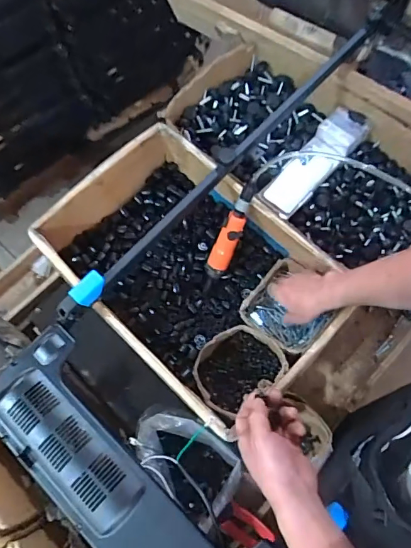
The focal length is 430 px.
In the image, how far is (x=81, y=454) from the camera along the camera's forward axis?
1.972 feet

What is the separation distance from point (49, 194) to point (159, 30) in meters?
0.776

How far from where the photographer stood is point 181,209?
74.9 cm

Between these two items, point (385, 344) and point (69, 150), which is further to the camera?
point (69, 150)

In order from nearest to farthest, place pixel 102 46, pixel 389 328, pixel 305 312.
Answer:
pixel 305 312 → pixel 389 328 → pixel 102 46

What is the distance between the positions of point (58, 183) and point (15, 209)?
20.8 centimetres

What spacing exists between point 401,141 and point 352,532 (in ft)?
2.344

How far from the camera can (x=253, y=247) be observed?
882mm

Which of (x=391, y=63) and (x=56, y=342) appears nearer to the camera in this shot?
(x=56, y=342)

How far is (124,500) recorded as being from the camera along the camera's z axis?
58.7cm

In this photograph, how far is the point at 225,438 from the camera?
2.163ft

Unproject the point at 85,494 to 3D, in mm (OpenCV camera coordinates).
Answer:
(-162, 299, 583)

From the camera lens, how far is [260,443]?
0.541 m

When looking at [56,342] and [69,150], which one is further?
[69,150]

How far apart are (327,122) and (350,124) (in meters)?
0.047

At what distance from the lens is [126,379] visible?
34.12 inches

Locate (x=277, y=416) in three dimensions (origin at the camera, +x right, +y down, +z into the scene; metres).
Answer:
(0.102, 0.203, 0.612)

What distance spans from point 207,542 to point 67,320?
0.371m

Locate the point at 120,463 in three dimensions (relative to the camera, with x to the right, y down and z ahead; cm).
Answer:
(-11.9, 26.6, 60.4)

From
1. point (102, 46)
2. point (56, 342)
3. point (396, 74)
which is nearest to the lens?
point (56, 342)

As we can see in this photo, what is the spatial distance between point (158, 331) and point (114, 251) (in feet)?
0.639

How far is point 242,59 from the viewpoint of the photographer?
0.950m

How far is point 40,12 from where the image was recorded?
4.002ft
